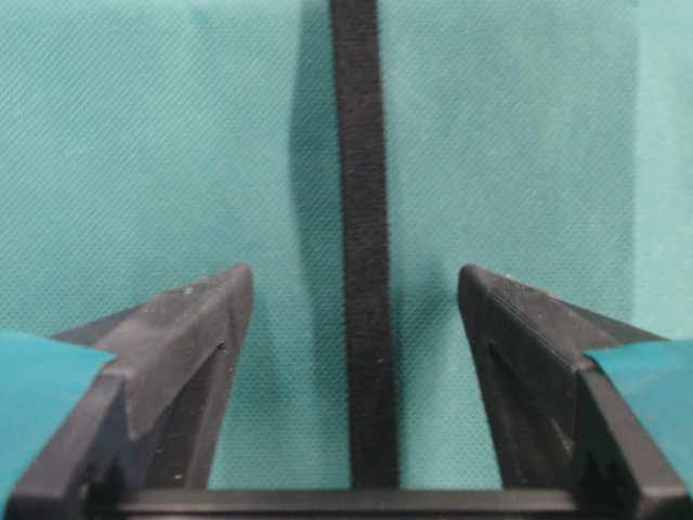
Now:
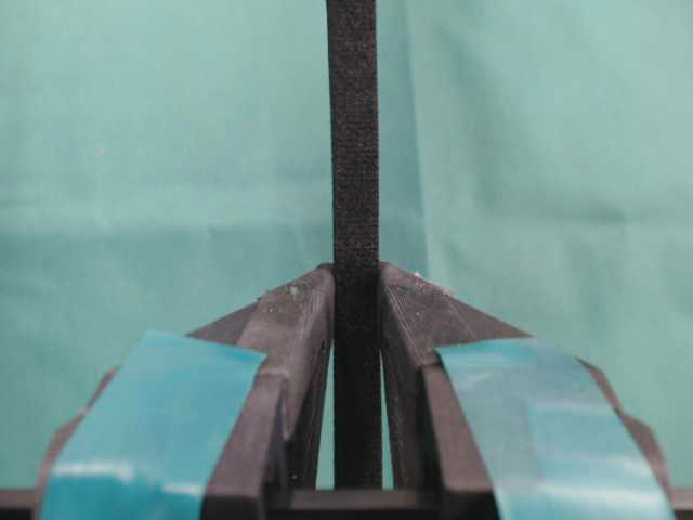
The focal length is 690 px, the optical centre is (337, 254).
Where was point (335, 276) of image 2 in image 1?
moved
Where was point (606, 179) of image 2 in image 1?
out of view
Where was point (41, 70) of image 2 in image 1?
out of view
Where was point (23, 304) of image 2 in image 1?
out of view
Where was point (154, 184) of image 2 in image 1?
out of view
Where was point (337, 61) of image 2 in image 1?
moved
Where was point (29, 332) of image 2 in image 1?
out of view
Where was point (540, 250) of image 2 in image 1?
out of view
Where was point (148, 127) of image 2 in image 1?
out of view
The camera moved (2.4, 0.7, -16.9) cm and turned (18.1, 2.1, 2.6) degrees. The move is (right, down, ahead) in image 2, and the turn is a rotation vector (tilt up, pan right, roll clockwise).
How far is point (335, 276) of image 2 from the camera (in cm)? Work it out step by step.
In image 1: it moved, so can't triangulate
Depth ≈ 14.6 cm
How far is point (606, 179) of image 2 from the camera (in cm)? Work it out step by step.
In image 1: out of view, so can't triangulate
Depth ≈ 34.9 cm
